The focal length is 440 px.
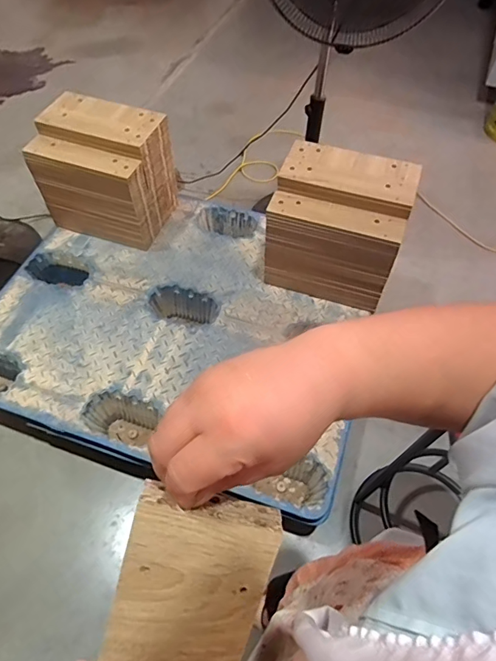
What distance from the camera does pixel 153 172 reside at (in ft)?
4.608

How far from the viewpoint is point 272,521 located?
0.277 metres

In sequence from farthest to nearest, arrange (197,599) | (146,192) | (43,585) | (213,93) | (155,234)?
(213,93) → (155,234) → (146,192) → (43,585) → (197,599)

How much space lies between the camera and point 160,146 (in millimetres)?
1382

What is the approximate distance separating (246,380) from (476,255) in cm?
172.7

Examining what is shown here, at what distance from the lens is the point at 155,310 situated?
4.784ft

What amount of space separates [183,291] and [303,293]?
0.400 m

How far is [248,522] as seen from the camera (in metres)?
0.270

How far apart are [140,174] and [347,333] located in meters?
1.229

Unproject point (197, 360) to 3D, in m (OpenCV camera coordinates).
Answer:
(-0.148, 0.089, 1.302)

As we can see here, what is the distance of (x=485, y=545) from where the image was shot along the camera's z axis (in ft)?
0.678

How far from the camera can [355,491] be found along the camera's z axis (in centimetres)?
126.3

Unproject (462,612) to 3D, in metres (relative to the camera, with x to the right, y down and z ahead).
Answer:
(0.099, 0.130, 0.202)

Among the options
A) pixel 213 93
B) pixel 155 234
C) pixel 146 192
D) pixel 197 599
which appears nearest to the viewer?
pixel 197 599

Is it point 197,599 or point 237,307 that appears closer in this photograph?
point 197,599

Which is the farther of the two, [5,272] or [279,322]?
[5,272]

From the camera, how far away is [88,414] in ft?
4.034

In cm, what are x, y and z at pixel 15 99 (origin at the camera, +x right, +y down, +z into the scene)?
(-119.9, -119.0, 227.0)

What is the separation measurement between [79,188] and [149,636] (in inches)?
53.22

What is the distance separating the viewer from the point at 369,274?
1273mm

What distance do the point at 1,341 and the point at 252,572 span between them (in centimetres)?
128.6

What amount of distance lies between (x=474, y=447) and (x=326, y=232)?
1040 millimetres

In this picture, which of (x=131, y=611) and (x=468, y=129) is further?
(x=468, y=129)
